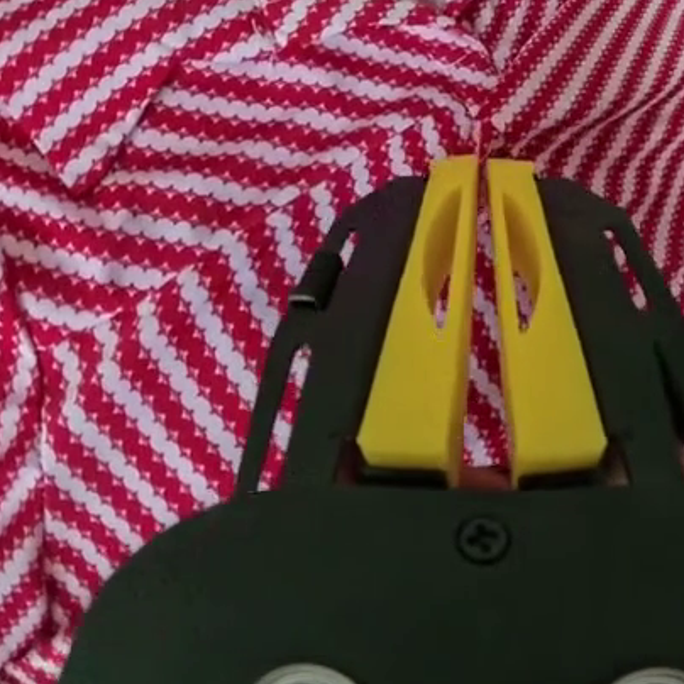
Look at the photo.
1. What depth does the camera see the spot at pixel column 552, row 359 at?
74 mm
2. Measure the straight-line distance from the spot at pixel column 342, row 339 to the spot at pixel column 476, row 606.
48 mm
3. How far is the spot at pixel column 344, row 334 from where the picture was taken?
85 mm
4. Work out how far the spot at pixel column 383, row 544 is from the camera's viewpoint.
58 mm
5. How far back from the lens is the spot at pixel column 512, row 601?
50 mm
